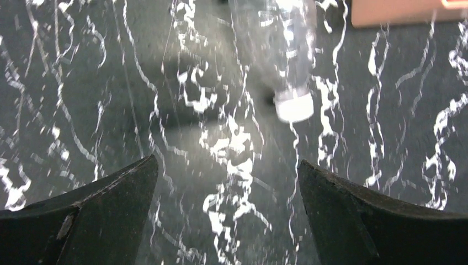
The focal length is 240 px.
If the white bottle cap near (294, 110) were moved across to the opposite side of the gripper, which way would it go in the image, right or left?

Left

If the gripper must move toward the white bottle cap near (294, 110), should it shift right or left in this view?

Right

